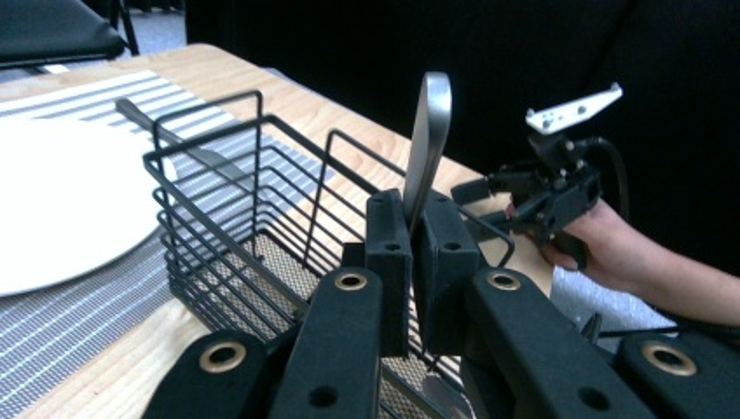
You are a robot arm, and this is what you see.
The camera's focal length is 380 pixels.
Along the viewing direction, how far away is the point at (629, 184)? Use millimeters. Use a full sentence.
The distance from the camera to the point at (629, 184) is 1070 mm.
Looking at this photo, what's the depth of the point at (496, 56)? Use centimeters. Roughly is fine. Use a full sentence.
Seen from the camera, the point at (496, 56) lies at a depth of 112 cm.
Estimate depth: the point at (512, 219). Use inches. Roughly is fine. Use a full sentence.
The z-distance from the camera to the point at (512, 219) is 13 in.
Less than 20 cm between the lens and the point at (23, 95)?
no
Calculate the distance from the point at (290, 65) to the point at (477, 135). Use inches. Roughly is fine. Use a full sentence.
The distance separating the point at (290, 65) and the point at (477, 135) is roughly 32 in.
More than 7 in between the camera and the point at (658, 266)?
yes
